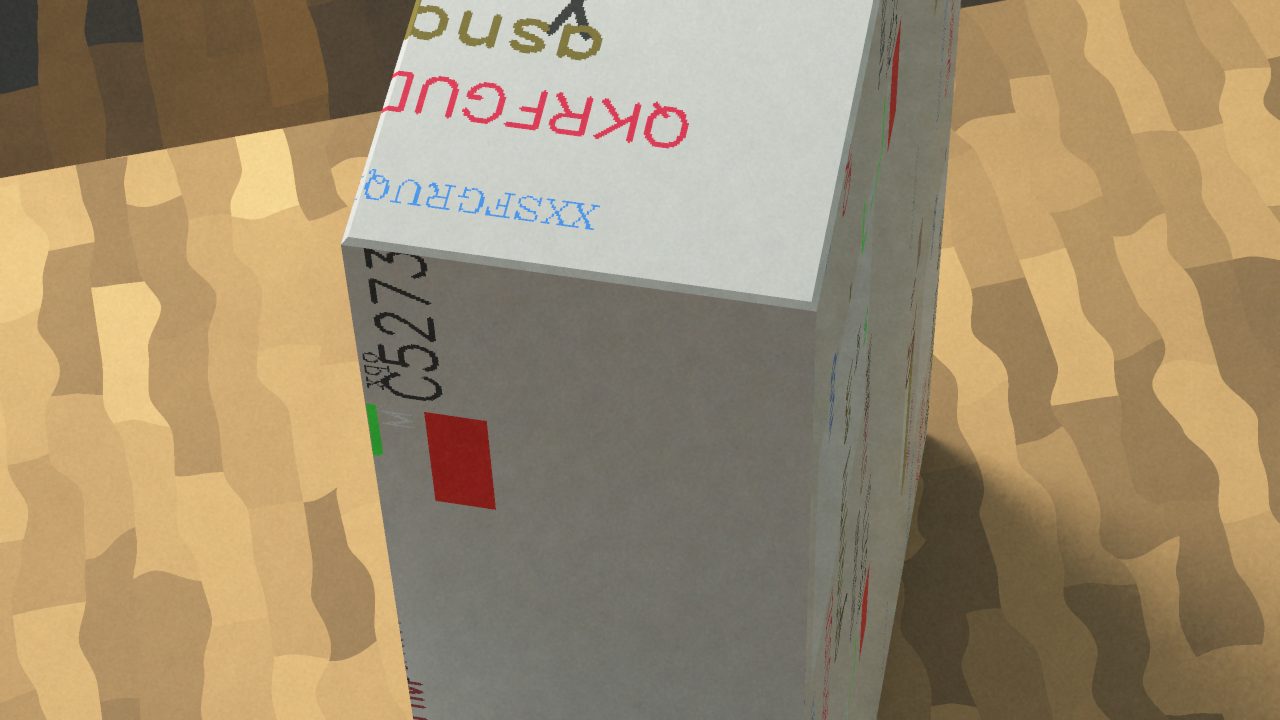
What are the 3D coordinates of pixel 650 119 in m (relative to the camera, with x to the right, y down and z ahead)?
(0.001, -0.031, 0.444)

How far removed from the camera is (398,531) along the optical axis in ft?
1.597

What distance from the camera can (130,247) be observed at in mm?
810

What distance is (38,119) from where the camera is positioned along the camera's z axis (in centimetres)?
177.5

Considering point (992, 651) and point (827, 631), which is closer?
point (827, 631)

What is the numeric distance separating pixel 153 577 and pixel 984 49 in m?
0.243

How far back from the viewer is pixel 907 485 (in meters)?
0.720

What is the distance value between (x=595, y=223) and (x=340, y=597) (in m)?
0.331

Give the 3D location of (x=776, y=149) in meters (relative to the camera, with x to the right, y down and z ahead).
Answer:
(0.018, -0.027, 0.440)

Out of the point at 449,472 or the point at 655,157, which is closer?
the point at 655,157

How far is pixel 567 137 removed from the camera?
1.451 ft

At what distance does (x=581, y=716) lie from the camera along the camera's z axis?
52.0 cm

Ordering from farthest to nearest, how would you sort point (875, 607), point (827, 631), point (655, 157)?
point (875, 607) > point (827, 631) > point (655, 157)

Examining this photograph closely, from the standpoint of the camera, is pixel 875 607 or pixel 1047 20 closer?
pixel 875 607

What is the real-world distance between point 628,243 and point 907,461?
0.281 m

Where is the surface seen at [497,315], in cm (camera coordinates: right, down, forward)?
(-1.8, -0.6, 44.0)

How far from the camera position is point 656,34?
0.452m

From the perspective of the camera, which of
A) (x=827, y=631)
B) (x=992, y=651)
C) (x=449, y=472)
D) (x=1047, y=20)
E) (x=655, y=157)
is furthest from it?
(x=1047, y=20)

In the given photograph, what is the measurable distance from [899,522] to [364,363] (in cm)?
27.1

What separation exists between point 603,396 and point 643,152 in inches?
1.31

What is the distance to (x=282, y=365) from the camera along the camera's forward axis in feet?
2.589

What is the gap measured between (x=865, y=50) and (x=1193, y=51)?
404 millimetres

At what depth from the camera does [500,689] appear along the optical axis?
0.518 meters
